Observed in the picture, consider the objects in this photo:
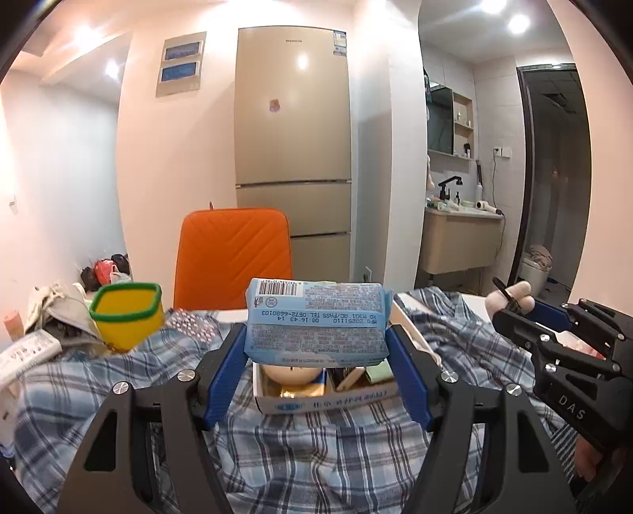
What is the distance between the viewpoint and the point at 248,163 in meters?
0.935

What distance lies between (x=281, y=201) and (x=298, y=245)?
21.7cm

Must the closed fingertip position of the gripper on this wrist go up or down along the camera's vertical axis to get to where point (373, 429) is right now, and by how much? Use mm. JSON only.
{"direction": "down", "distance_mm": 150}

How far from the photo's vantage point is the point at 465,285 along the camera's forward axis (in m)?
2.082

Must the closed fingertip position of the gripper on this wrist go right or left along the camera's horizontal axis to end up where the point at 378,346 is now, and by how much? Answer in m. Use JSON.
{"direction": "right", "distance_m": 0.030}

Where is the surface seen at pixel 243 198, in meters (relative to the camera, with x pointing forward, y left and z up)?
(0.981, 0.307, 0.281)

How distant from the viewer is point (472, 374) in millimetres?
278

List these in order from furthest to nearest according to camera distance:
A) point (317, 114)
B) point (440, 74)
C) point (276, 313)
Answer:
point (440, 74) → point (317, 114) → point (276, 313)

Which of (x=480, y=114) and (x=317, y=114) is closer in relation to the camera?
(x=317, y=114)

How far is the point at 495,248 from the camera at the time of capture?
60.16 inches

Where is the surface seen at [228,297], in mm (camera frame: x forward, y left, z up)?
(671, 253, -96)

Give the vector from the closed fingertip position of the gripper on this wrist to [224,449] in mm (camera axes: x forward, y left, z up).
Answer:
(52, 93, -155)

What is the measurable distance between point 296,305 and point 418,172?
133.0 cm

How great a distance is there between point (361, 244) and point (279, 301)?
1568 mm

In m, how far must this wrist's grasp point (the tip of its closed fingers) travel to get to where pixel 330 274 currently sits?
1.075

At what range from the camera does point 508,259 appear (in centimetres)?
154.5

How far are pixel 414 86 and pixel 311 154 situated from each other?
2.498 ft

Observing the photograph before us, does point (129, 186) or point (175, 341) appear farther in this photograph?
point (129, 186)

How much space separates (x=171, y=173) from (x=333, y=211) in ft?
3.515

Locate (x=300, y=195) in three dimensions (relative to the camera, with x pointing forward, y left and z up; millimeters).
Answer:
(1034, 63, 297)

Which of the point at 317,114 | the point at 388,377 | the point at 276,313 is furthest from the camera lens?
the point at 317,114

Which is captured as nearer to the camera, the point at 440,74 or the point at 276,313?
the point at 276,313

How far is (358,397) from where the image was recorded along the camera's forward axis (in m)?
0.257

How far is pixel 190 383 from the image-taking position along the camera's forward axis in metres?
0.067

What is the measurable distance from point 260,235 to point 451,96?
193.7cm

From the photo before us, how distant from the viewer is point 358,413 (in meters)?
0.252

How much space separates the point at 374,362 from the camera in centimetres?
11.0
